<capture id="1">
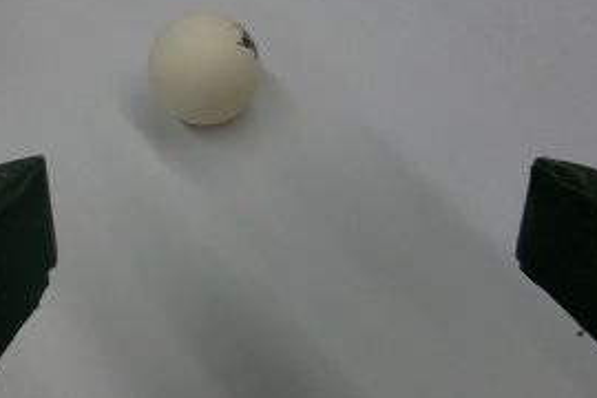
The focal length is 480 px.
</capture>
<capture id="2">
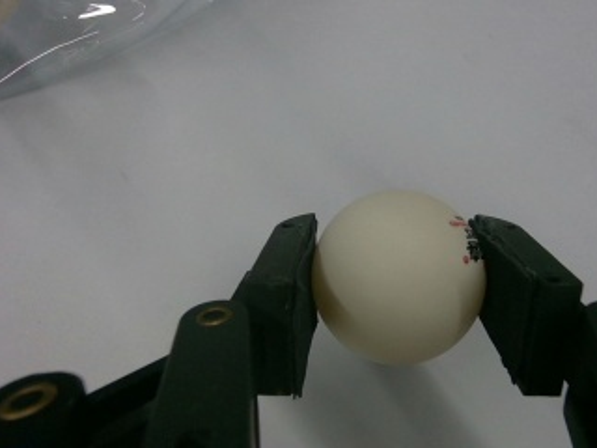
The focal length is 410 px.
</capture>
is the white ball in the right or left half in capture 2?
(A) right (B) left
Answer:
(A)
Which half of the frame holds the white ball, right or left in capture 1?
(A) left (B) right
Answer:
(A)
